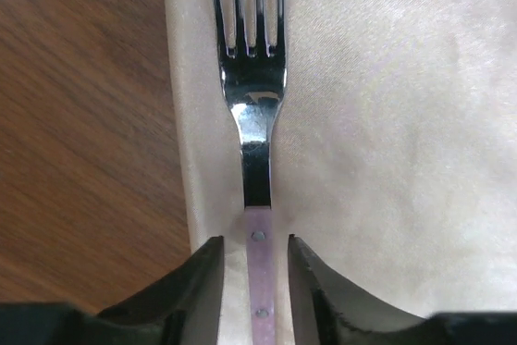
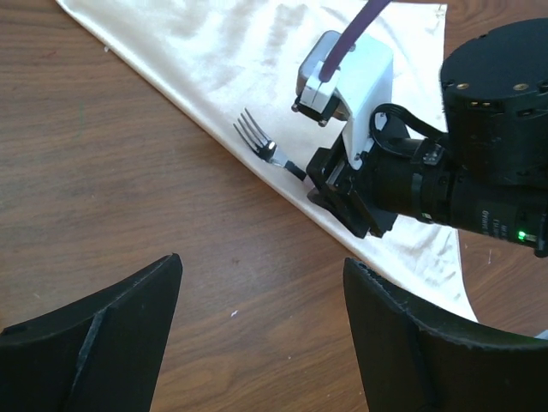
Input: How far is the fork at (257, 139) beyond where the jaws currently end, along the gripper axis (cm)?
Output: 20.3 centimetres.
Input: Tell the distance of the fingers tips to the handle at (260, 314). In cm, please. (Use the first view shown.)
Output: 5.2 centimetres.
